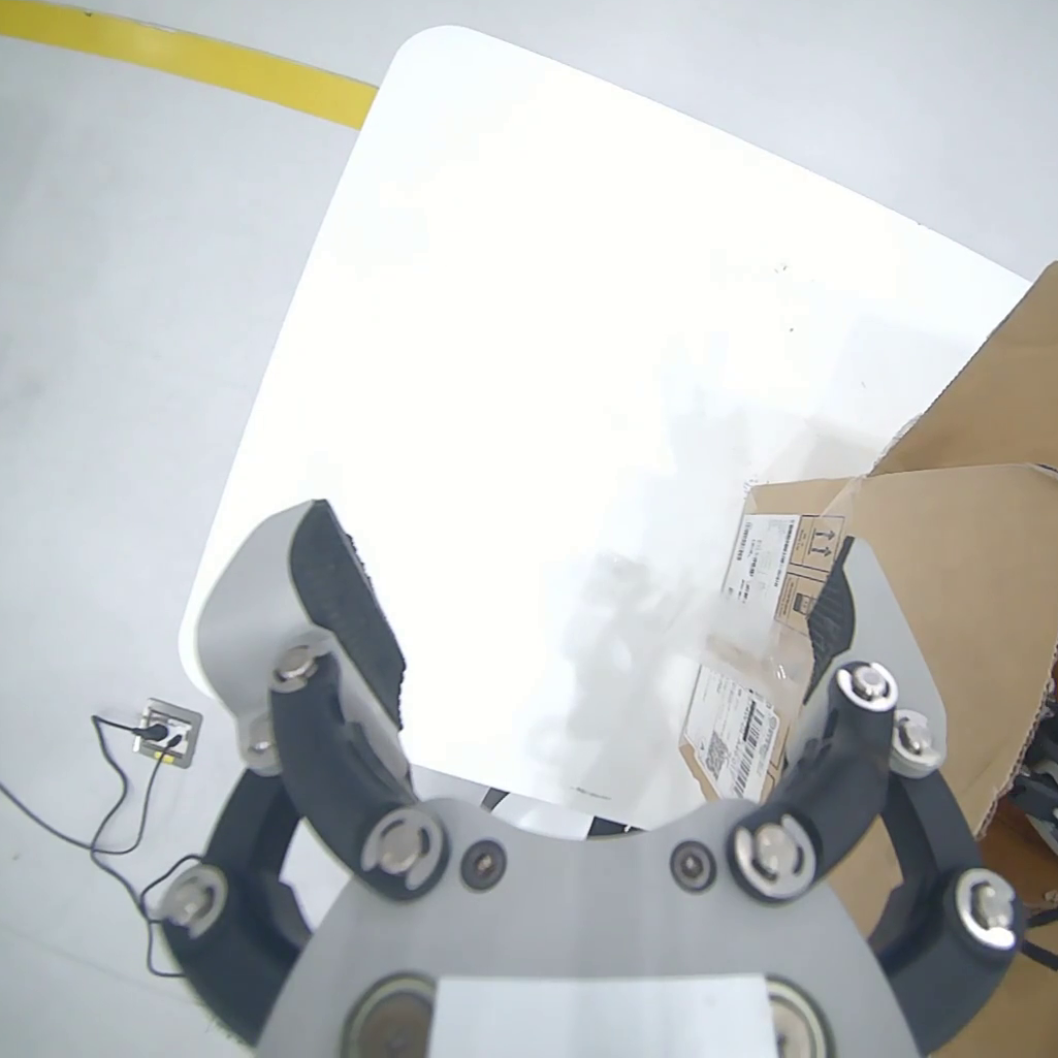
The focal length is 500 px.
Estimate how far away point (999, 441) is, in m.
0.24
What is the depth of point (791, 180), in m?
0.42
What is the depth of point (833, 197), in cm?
42.7
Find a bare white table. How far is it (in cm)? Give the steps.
Location: (531, 330)
Endpoints: (453, 773), (725, 134)
Span in pixels = √((725 - 453)² + (773 - 134)²) = 694 px
Real span ≈ 59.5 cm
Distance from the camera = focal length · real span / span in pixels = 500 · 59.5 / 694 = 42.9 cm
